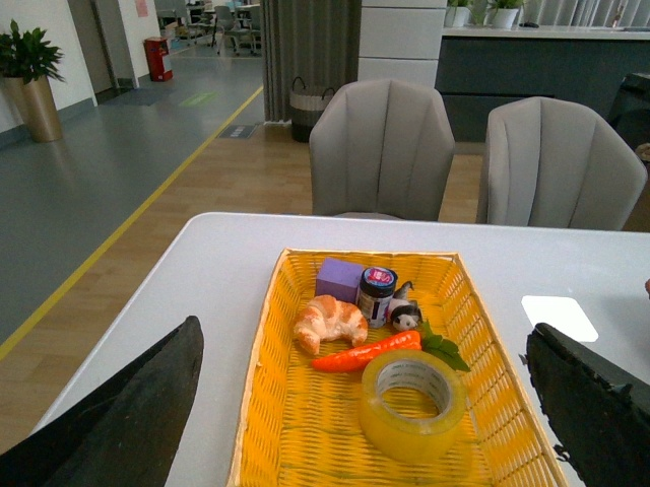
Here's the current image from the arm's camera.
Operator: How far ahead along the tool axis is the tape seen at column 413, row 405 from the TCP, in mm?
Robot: 239 millimeters.
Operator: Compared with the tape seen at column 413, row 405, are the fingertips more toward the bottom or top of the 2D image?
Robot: Top.
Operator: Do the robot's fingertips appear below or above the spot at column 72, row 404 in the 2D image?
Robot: Above.
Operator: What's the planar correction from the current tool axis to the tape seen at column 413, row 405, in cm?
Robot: Right: 9.6 centimeters; down: 32.3 centimeters.
